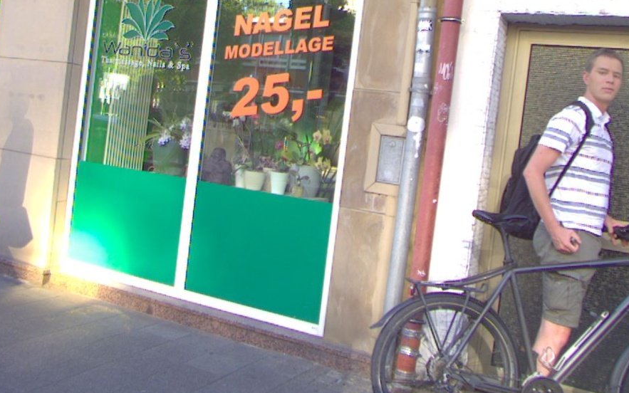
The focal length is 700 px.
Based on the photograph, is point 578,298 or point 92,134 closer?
point 578,298

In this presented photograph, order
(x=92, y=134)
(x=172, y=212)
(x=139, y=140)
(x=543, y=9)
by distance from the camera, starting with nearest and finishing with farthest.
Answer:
1. (x=543, y=9)
2. (x=172, y=212)
3. (x=92, y=134)
4. (x=139, y=140)

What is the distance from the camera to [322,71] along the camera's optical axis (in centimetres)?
1038

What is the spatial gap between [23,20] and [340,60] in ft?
23.8

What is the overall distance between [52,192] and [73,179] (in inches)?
8.5

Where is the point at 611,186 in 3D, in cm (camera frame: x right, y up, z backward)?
(151, 6, -368)

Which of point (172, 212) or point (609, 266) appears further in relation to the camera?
point (172, 212)

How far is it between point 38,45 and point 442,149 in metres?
3.34

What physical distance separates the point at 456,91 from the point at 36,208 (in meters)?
3.35

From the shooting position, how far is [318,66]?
34.4 feet

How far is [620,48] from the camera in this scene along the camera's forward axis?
13.3 ft

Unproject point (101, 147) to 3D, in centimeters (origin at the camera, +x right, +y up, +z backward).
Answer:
(-176, 39, -569)

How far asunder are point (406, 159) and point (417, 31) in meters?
0.74

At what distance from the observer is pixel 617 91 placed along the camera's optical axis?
3571mm

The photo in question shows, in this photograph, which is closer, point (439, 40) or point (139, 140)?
point (439, 40)

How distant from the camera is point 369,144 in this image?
14.4 feet

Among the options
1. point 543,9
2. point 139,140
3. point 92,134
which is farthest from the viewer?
point 139,140

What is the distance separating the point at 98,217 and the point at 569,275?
3444 millimetres

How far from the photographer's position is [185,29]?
1139cm

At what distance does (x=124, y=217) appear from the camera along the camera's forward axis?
17.3ft

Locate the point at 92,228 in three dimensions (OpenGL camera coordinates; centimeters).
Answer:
(-173, -24, -542)

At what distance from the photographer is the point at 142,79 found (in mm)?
5942

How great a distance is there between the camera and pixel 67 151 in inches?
214
